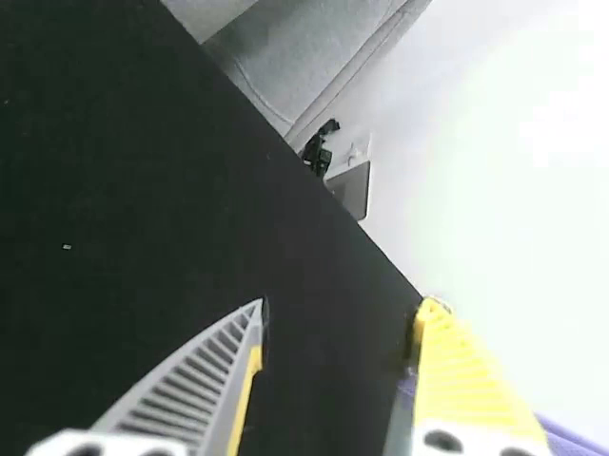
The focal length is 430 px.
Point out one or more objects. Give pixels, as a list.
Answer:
- purple pouch (566, 443)

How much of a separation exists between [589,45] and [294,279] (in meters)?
1.269

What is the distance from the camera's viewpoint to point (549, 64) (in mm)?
1230

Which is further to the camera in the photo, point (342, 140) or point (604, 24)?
point (342, 140)

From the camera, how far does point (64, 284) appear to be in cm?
21.5

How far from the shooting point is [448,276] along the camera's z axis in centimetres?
95.9

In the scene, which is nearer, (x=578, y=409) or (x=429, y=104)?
(x=578, y=409)

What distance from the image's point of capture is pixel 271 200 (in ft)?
1.219

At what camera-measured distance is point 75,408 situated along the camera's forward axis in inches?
7.86

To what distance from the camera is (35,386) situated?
190 millimetres

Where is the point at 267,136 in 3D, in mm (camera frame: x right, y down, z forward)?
(-25, -81, 402)

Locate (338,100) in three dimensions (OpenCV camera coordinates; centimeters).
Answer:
(6.6, -18.6, 65.7)

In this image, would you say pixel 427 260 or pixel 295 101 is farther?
pixel 427 260

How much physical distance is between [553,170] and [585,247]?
0.233 metres

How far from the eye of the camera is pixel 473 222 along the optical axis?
1.019 meters

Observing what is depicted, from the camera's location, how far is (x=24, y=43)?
0.802 ft

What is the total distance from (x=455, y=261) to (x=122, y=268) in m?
0.866

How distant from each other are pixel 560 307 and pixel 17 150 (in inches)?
33.42
